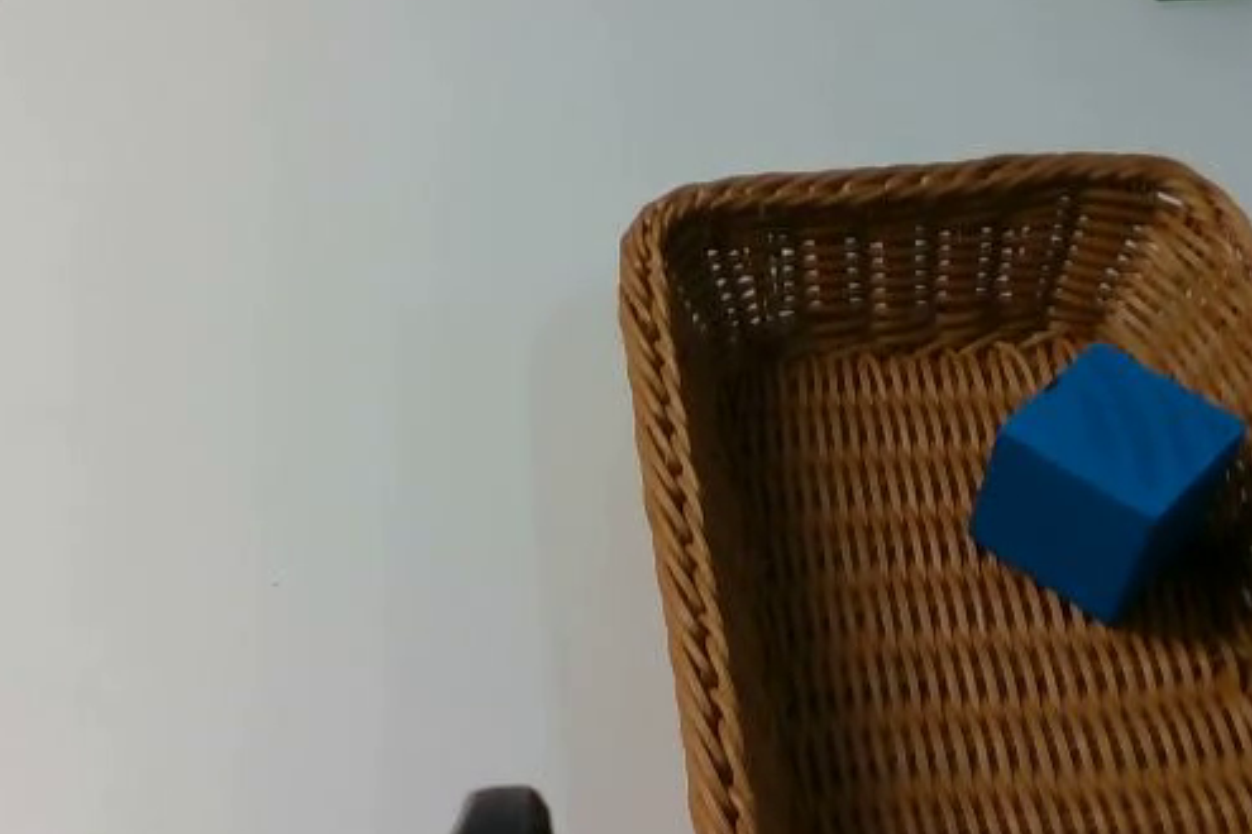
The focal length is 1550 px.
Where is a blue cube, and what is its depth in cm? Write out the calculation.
Position in the image: (1111, 481)
Endpoints: (1039, 584), (1161, 374)
Apparent size = √((1161 − 1039)² + (584 − 374)²) = 243 px
Real size ≈ 7.1 cm
Depth = focal length × real size ÷ apparent size = 1550 × 7.1 ÷ 243 = 45.3 cm
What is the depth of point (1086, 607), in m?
0.46
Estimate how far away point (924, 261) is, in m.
0.53
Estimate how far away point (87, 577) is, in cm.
50.3
